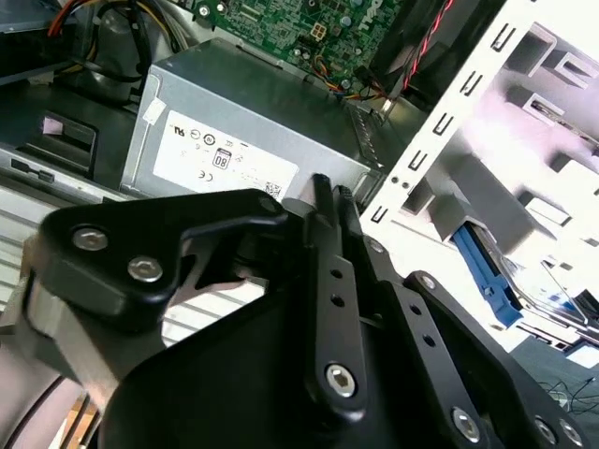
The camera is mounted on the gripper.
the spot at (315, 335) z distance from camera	7.1 centimetres
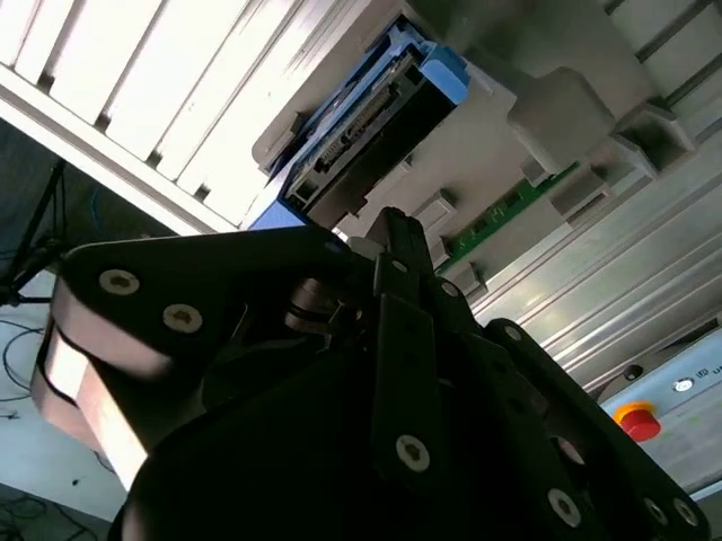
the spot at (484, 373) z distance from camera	9.0 centimetres
